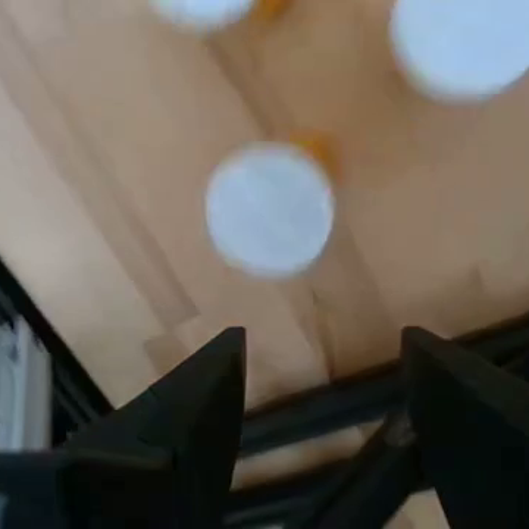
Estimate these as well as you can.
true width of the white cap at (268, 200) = 4.0 cm
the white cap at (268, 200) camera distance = 14.7 cm
